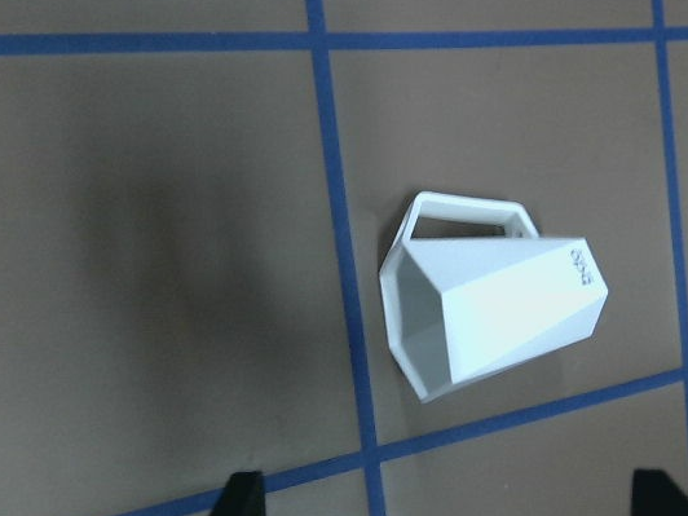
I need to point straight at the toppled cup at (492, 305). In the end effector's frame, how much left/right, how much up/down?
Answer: Right by 1.2 inches, up by 0.8 inches.
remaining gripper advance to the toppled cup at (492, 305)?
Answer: Approx. 5.5 inches.
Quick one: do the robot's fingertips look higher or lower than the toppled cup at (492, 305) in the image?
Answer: Lower.
